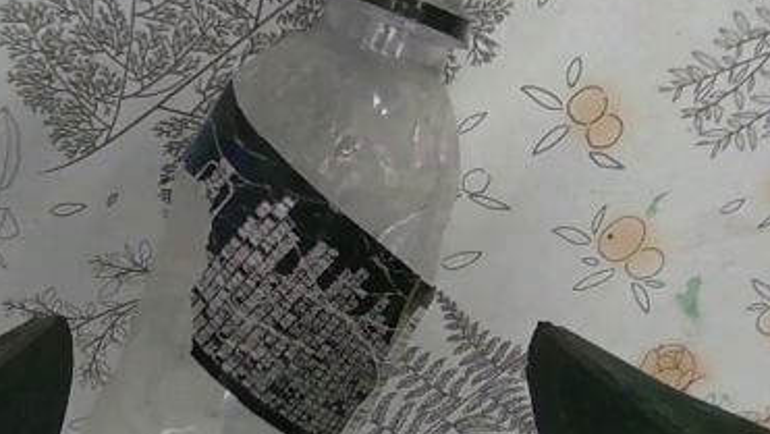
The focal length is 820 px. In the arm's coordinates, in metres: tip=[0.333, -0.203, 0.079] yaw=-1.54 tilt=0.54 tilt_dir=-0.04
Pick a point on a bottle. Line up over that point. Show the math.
Bottle: pixel (297, 256)
Going straight down, the gripper lands at: (299, 338)
Offset right in the image ≈ 0.000 m
Offset up in the image ≈ 0.016 m
Image right, in the arm's axes = (cos(yaw), sin(yaw)) = (cos(-1.54), sin(-1.54)) = (0.031, -1.000)
Image up, in the arm's axes = (-sin(yaw), cos(yaw)) = (1.000, 0.031)
Move = offset right × image right + offset up × image up = 0.000 × (0.031, -1.000) + 0.016 × (1.000, 0.031) = (0.016, 0.000) m
Target = tip + move = (0.333, -0.203) + (0.016, 0.000) = (0.349, -0.203) m
Length of the move = √(0.016² + 0.000²) = 0.016 m
Lined up already (within 0.02 m)? 0.016 < 0.02, so yes
